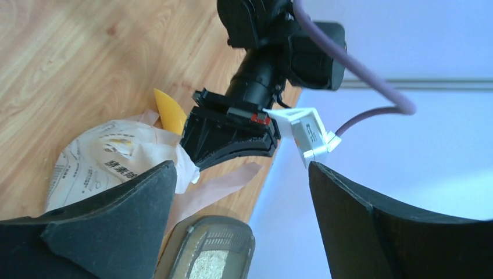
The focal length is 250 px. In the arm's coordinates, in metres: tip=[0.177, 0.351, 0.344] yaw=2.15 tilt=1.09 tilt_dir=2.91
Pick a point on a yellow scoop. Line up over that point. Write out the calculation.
Yellow scoop: at (171, 113)
Spot straight below the gripper: (47, 122)
Gap right in the image ≈ 0.164 m
Gap up in the image ≈ -0.001 m
Image right, in the arm's axes = (cos(yaw), sin(yaw)) = (cos(2.15), sin(2.15)) = (-0.547, 0.837)
Image up, in the arm's axes = (-sin(yaw), cos(yaw)) = (-0.837, -0.547)
Move = gap right × image right + gap up × image up = 0.164 × (-0.547, 0.837) + (-0.001) × (-0.837, -0.547) = (-0.089, 0.138) m
Goal = tip + move = (0.177, 0.351) + (-0.089, 0.138) = (0.088, 0.489) m
Length of the move = √((-0.089)² + 0.138²) = 0.164 m
Lined up before the move (within 0.02 m)? 0.164 ≥ 0.02, so no
